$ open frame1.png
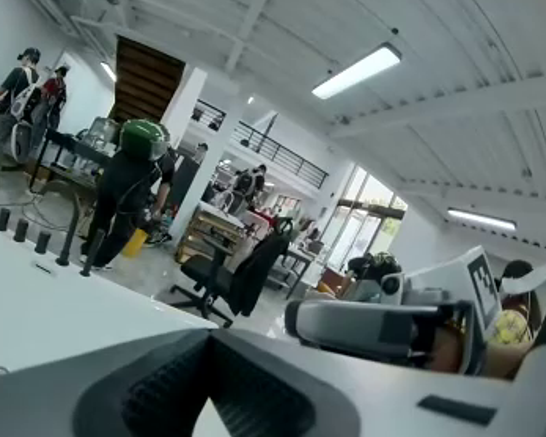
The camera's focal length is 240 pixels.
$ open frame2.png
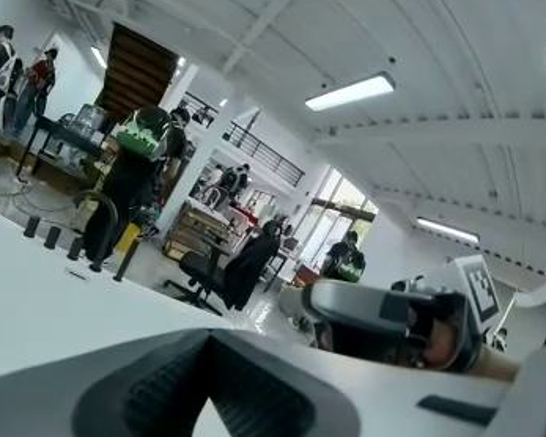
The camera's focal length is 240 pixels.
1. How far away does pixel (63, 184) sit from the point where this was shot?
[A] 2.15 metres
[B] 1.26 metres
A
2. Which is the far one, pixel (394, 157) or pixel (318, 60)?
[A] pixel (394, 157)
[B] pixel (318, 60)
A
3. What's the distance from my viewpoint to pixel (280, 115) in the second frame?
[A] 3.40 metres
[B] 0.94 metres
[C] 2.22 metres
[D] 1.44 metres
A
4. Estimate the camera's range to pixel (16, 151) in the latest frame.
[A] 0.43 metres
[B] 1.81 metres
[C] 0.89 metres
B
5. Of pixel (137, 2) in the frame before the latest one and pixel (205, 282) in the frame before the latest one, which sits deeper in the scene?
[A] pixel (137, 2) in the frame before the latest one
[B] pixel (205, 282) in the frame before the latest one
A
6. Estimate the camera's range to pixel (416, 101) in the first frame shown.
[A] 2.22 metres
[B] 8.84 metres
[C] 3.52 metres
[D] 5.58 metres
A
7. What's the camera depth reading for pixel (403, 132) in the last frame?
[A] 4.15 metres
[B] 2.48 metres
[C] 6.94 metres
B
